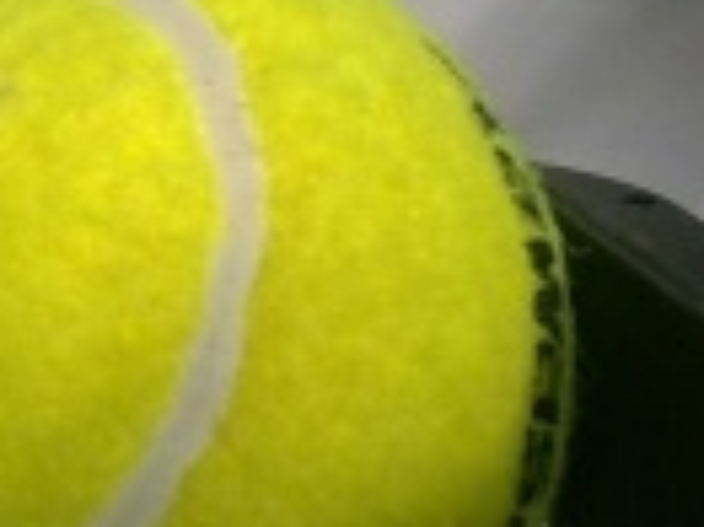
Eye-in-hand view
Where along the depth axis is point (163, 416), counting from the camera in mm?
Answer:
Approximately 68 mm.
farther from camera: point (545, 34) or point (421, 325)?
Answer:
Point (545, 34).
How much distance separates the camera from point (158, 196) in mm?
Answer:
Approximately 70 mm.
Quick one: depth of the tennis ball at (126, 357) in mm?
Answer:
Approximately 68 mm.
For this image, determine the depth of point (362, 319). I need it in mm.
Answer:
Approximately 74 mm.
